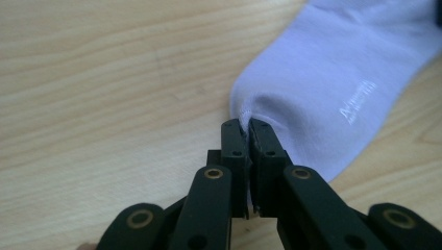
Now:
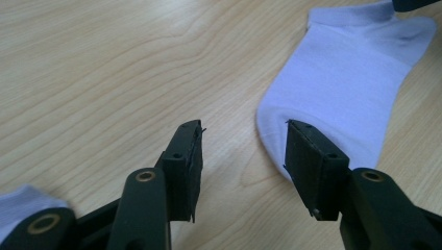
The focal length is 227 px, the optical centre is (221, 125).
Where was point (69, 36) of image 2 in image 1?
out of view
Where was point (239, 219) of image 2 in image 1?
out of view
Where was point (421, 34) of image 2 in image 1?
out of view
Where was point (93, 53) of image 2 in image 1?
out of view
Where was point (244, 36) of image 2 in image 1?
out of view
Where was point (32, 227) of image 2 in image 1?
on the gripper
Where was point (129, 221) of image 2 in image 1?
on the gripper
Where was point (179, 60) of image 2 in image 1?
out of view
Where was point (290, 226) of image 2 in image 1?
out of view
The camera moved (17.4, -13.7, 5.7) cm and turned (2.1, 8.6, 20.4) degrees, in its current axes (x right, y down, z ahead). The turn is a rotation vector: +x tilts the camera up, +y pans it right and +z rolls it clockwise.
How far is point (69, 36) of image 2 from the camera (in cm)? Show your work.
Same point in image 1: out of view, so can't triangulate
Depth by eye ≈ 17.7 cm
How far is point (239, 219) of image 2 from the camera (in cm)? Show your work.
Same point in image 1: out of view, so can't triangulate
Depth by eye ≈ 12.7 cm
